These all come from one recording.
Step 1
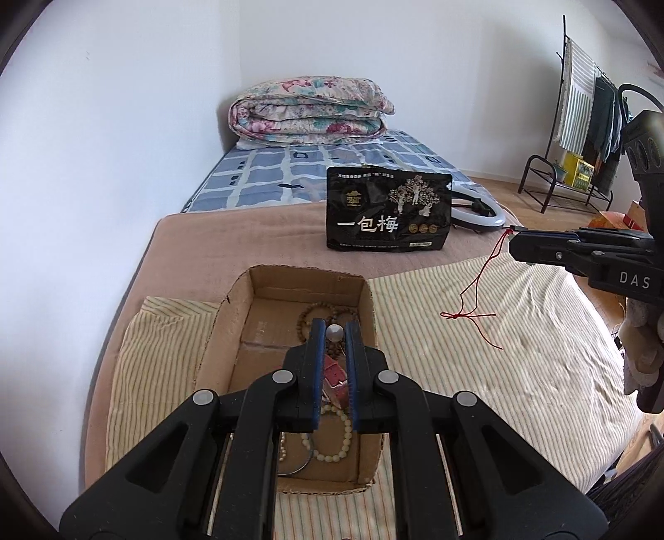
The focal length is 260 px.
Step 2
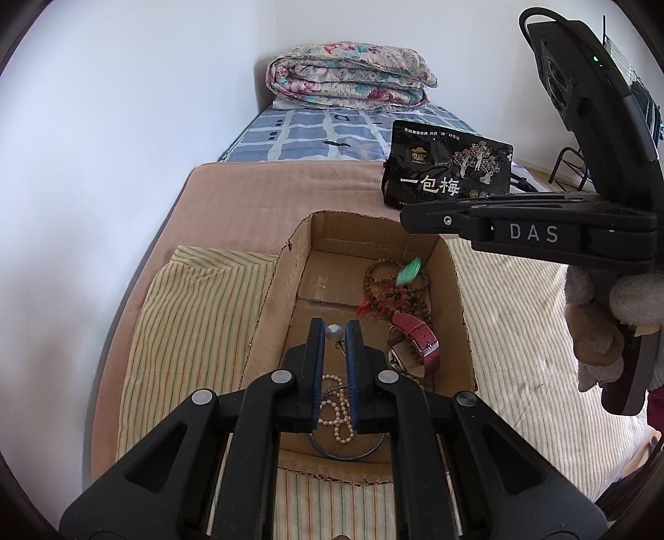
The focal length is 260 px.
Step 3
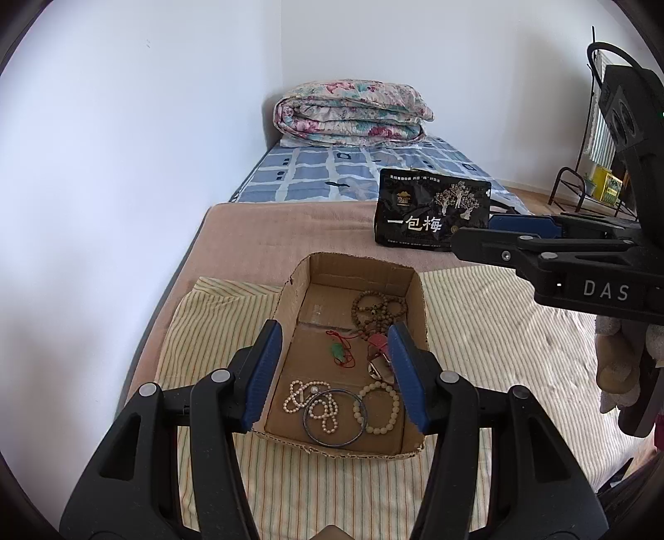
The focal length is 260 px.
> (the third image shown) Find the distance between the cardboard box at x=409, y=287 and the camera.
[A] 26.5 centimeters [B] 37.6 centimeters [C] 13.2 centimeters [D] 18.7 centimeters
B
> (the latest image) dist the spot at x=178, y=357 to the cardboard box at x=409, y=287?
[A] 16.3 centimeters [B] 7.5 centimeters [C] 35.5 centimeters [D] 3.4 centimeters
C
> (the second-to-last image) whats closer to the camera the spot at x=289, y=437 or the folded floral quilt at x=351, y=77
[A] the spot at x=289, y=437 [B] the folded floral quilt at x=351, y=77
A
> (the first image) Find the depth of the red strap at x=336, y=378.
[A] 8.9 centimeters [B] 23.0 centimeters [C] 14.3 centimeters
B
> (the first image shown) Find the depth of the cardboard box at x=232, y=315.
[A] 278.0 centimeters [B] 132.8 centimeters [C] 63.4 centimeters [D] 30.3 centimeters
D
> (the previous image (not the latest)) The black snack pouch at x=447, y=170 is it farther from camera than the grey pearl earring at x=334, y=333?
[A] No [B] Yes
B
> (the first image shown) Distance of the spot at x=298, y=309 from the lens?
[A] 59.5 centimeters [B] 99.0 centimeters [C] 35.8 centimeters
C
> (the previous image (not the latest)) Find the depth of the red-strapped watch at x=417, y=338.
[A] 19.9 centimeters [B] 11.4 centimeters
A
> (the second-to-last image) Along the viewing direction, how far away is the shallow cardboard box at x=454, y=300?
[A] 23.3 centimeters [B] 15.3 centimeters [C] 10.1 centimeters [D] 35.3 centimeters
A
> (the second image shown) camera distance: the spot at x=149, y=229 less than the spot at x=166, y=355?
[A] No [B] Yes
A
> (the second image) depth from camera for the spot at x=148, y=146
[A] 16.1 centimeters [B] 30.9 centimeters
B
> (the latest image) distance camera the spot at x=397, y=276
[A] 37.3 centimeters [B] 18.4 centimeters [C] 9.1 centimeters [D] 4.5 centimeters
A
